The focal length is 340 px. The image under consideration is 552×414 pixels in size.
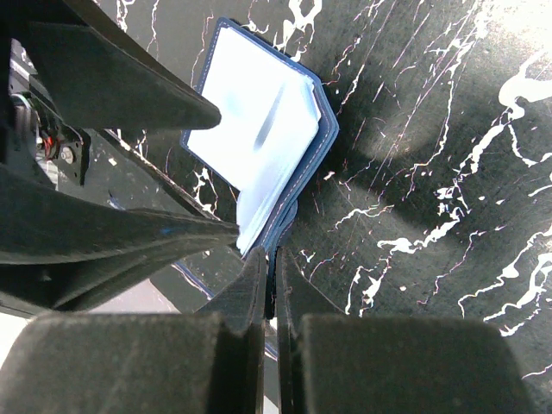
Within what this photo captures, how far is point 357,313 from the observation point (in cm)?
24.2

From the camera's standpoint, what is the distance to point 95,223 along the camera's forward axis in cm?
9.7

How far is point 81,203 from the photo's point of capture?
0.311 feet

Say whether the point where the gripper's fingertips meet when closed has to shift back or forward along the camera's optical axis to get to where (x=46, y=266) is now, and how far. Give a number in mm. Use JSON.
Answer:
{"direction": "back", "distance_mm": 35}

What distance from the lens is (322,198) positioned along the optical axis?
0.753ft

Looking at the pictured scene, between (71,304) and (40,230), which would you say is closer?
(40,230)

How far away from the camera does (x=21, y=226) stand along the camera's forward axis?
0.245 feet

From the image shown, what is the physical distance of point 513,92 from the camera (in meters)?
0.156

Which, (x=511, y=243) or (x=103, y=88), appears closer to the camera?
(x=103, y=88)

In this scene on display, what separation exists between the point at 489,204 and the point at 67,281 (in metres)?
0.197

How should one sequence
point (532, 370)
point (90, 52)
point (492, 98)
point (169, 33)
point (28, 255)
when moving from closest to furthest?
point (28, 255) → point (90, 52) → point (492, 98) → point (532, 370) → point (169, 33)

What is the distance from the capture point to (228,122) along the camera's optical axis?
0.244 meters

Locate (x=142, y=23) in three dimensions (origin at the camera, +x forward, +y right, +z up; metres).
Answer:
(0.271, -0.108, 0.151)

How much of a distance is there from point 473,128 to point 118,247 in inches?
6.71

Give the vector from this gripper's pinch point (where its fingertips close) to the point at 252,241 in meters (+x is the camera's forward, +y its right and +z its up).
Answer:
(0.041, -0.012, 0.002)

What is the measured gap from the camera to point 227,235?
152mm

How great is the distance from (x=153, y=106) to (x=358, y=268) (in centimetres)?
16.1

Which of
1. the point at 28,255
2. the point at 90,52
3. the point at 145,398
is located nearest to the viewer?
the point at 145,398

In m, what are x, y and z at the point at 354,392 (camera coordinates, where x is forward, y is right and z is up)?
(0.029, 0.007, -0.016)

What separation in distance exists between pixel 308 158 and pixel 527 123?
10.5 centimetres

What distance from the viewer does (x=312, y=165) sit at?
0.152 meters

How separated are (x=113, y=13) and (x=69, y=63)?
7.82 inches

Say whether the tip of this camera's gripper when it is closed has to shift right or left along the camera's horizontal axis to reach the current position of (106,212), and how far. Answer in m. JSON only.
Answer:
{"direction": "left", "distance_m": 0.050}

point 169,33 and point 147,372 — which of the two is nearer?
point 147,372

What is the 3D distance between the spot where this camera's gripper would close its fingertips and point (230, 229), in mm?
23

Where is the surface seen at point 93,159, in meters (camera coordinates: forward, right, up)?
(0.376, -0.205, 0.058)

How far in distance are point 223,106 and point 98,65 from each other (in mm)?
113
